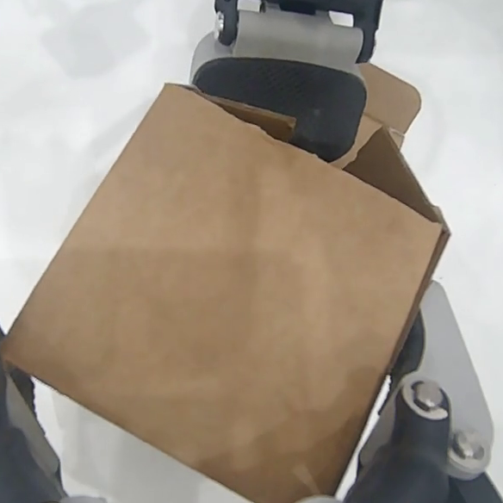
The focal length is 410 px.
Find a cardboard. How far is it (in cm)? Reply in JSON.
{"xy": [229, 302], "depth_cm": 9.6}
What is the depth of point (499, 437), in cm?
17.1
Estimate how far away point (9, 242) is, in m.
0.18
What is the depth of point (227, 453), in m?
0.09
